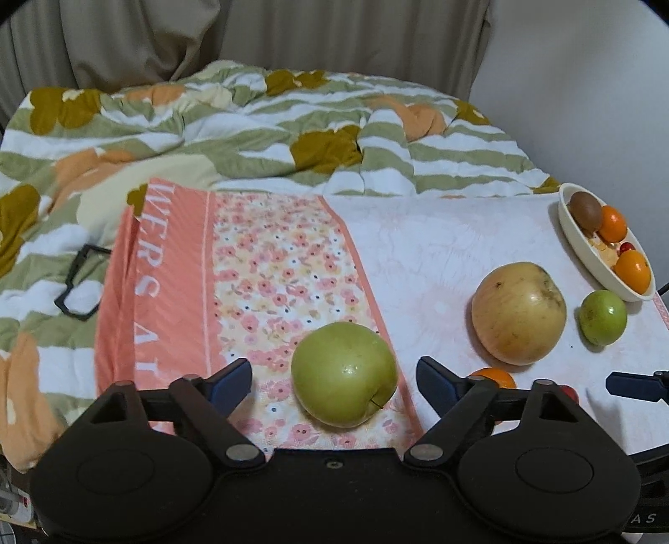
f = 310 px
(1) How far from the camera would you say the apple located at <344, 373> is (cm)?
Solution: 13.7
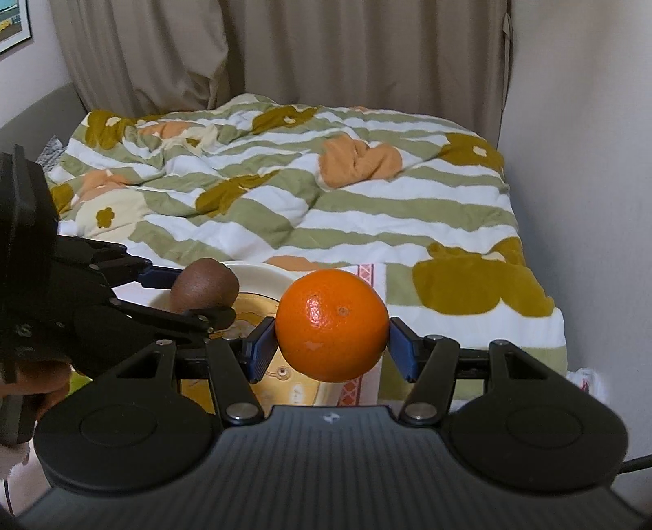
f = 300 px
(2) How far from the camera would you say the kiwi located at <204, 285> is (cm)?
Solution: 21.3
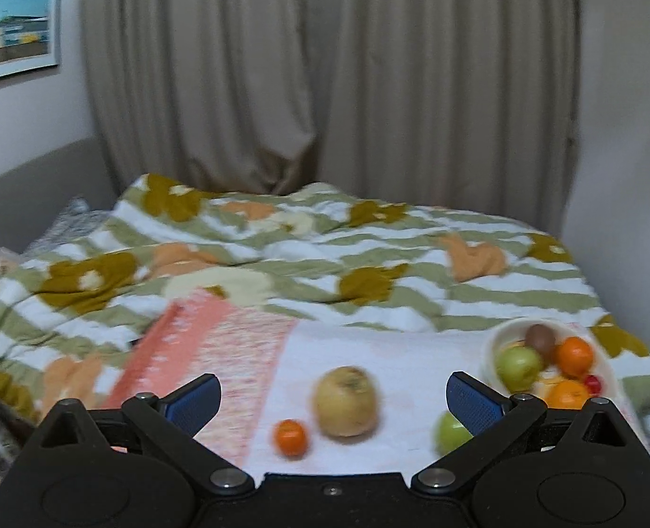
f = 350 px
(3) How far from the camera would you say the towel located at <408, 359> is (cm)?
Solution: 42.3
